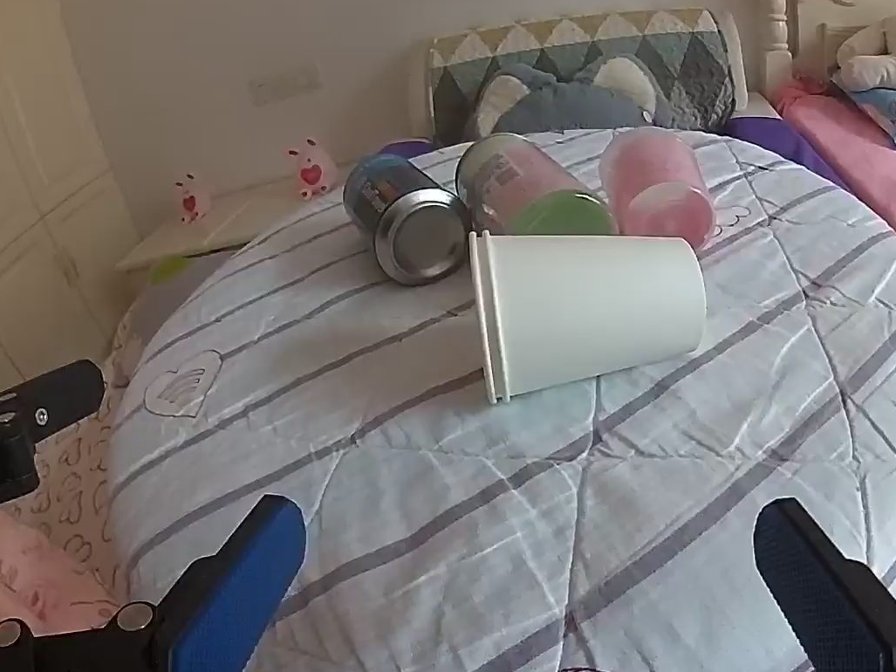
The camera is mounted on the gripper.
Q: How broad is the white paper cup at <568, 309>?
A: 6 cm
